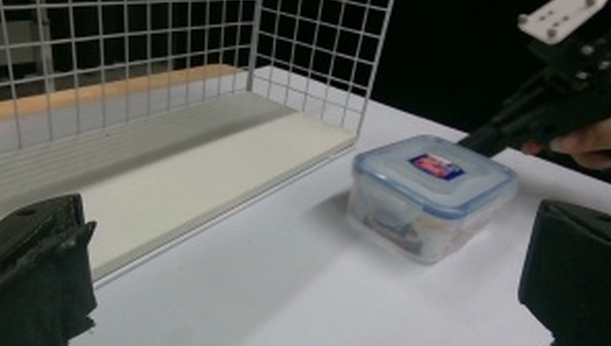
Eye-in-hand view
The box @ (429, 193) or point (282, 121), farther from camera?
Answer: Point (282, 121)
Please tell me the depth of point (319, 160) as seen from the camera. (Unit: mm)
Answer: 432 millimetres
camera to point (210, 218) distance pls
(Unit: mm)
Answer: 314 millimetres
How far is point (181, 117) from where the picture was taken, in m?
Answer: 0.446 metres
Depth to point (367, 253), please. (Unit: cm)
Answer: 32.4 centimetres
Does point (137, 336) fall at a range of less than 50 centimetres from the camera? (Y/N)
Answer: Y
